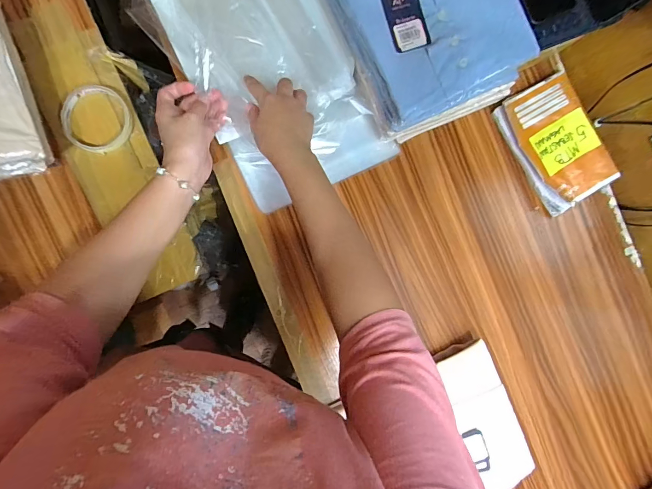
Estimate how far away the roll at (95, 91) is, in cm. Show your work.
Edges: (60, 118), (132, 118)
Real size ≈ 9.6 cm
Size in the image = 132 - 60 = 72 px
Focal length ≈ 350 px
Depth = focal length · real size / size in the image = 350 · 9.6 / 72 = 46.7 cm
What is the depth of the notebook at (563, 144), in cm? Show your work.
Edges: (523, 91), (583, 200)
Real size ≈ 20.4 cm
Size in the image = √((583 - 523)² + (200 - 91)²) = 124 px
Depth = focal length · real size / size in the image = 350 · 20.4 / 124 = 57.6 cm
